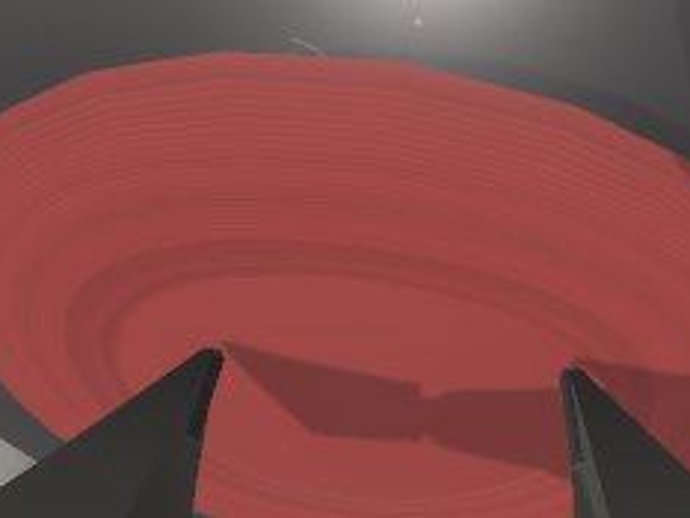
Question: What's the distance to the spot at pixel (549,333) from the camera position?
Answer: 106 millimetres

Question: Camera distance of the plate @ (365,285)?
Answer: 102 millimetres

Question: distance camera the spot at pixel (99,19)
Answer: 73 millimetres

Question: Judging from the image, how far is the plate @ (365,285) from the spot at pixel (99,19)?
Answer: 67 millimetres

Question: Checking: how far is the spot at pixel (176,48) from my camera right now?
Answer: 75 millimetres

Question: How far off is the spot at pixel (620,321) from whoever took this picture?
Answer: 93 millimetres

